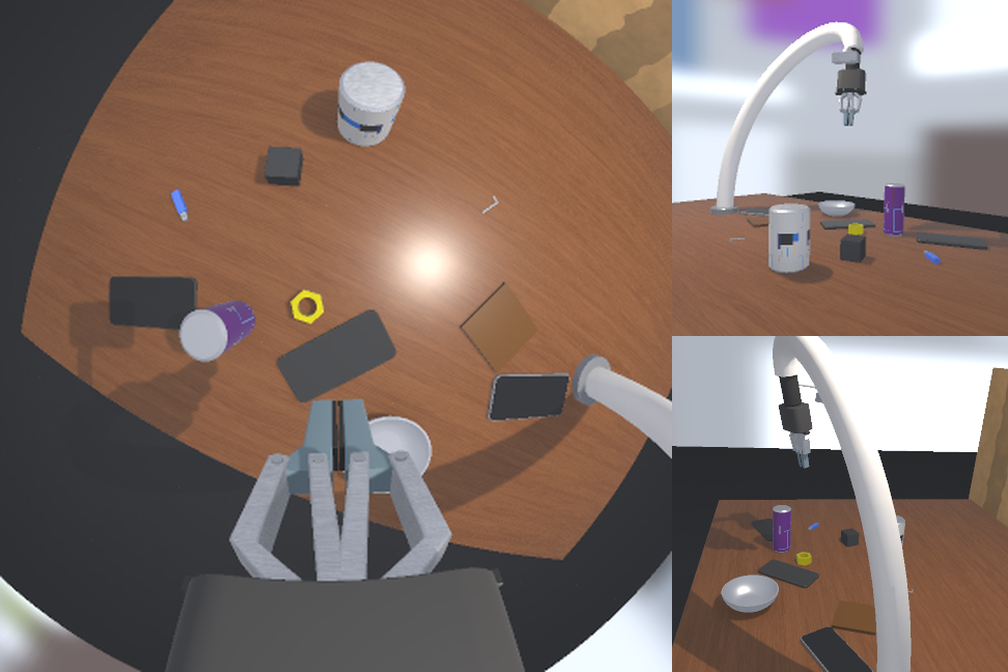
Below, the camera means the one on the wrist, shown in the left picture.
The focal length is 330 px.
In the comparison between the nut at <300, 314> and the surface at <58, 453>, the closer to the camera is the nut at <300, 314>.
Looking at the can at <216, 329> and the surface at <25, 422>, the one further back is the surface at <25, 422>.
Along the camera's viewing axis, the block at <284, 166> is thirty-seven centimetres out.
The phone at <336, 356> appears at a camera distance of forty-four centimetres.
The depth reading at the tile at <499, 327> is forty-four centimetres.
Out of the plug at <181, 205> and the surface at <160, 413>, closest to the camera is the plug at <181, 205>.
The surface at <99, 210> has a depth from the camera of forty centimetres.
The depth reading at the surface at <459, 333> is forty-five centimetres.
